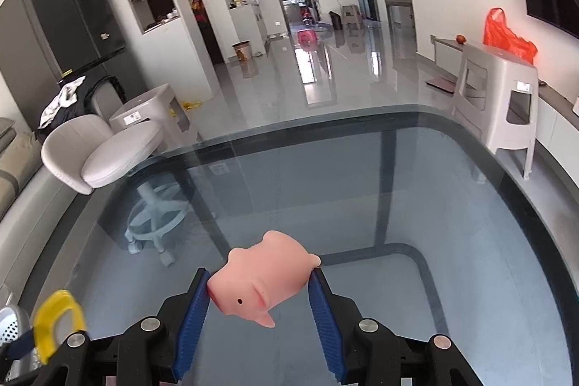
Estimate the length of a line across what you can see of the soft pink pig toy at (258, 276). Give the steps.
Physical span ~ 3.2 cm
Edges: (228, 254), (287, 297)
Apparent span = sqrt((287 - 228)**2 + (297 - 254)**2) = 73 px
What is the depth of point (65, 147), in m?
0.655
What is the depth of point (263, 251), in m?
0.111
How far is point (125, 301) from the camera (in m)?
0.281
